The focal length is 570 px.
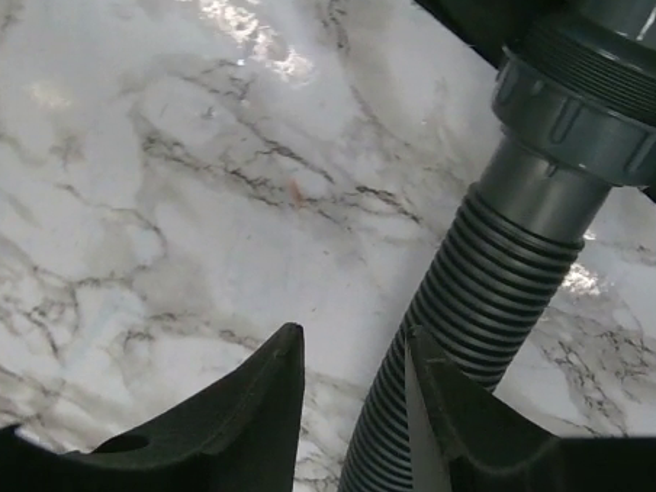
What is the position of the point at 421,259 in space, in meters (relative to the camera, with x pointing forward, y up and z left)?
(0.248, -0.006, -0.041)

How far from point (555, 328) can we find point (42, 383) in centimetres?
27.0

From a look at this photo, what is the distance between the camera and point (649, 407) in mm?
245

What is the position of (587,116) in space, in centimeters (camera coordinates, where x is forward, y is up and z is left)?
(15.9, 3.7, -7.5)

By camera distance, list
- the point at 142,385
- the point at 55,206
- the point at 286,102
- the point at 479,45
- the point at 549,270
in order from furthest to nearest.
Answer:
the point at 142,385 > the point at 55,206 > the point at 286,102 > the point at 479,45 > the point at 549,270

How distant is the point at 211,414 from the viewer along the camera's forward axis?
9.0 centimetres

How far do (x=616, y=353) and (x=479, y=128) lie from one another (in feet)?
0.387

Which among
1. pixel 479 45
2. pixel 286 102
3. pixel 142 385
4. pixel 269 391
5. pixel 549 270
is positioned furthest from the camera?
pixel 142 385

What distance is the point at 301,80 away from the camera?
0.770ft

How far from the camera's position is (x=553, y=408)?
25.7cm

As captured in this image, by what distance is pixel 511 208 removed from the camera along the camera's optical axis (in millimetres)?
183

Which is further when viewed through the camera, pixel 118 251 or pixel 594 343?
pixel 118 251

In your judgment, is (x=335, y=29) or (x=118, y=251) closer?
(x=335, y=29)

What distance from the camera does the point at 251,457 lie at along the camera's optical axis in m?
0.086

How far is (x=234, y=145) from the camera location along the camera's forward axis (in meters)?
0.250

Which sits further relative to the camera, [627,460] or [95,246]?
[95,246]

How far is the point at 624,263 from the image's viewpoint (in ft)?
0.748

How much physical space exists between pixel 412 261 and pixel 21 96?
0.188 m

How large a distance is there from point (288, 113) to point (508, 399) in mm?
164

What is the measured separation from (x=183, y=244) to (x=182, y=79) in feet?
0.243

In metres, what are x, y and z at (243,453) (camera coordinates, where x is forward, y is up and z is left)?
(0.081, -0.030, 0.012)

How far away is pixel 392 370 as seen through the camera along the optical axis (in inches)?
8.30

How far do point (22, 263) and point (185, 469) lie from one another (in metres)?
0.270
